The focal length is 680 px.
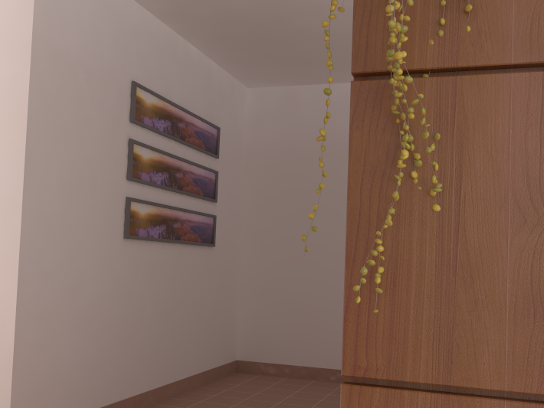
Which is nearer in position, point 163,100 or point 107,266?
point 107,266

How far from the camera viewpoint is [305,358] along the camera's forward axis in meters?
5.68

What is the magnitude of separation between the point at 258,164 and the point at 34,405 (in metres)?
3.25

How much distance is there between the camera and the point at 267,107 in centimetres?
600

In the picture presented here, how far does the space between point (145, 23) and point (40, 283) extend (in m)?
1.84

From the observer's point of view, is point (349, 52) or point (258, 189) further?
point (258, 189)

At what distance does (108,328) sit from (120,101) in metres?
1.32

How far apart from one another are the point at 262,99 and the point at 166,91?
64.0 inches

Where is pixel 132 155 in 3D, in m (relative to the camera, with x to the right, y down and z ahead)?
(-0.84, -0.29, 4.06)

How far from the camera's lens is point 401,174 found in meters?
0.83

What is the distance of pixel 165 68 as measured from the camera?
14.8 ft

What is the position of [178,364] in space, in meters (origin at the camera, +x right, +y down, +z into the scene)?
(-0.66, 1.13, 4.72)

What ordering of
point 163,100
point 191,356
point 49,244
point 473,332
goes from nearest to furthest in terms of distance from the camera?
1. point 473,332
2. point 49,244
3. point 163,100
4. point 191,356

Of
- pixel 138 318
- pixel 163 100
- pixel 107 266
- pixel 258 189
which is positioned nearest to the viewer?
pixel 107 266

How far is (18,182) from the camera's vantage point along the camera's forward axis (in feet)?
10.2

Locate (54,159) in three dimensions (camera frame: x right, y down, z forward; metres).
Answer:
(-1.08, -0.22, 3.34)

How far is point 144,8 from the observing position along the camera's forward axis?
4.22 metres

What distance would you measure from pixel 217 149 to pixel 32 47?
7.57 ft

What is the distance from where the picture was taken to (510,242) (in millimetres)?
837

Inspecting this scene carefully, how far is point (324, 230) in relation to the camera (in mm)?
5741

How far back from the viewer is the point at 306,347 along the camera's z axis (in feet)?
18.7

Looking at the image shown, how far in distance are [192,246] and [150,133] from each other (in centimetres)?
101

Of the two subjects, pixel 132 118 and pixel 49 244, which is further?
pixel 132 118
